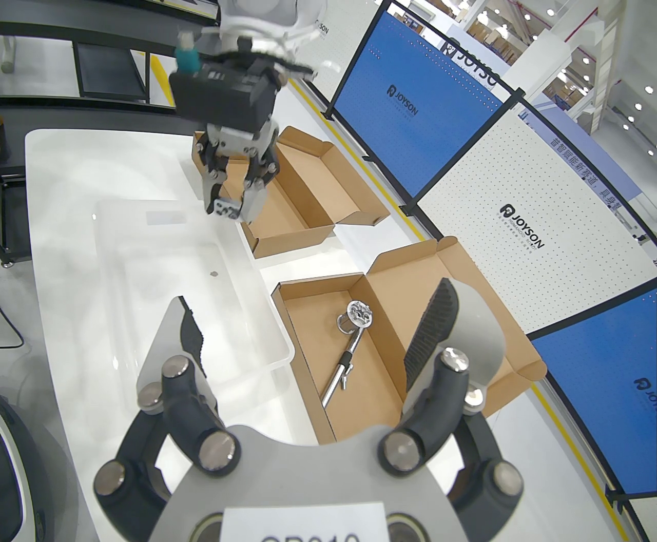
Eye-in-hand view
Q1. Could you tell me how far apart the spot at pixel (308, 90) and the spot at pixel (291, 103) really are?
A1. approx. 0.67 metres

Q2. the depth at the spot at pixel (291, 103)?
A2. approx. 2.30 metres

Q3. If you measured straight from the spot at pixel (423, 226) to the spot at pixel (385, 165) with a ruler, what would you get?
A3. approx. 0.70 metres

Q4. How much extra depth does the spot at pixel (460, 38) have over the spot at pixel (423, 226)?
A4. approx. 0.33 metres

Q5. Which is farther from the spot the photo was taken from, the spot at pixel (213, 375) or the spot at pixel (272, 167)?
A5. the spot at pixel (213, 375)

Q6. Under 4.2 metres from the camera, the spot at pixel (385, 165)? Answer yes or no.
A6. yes

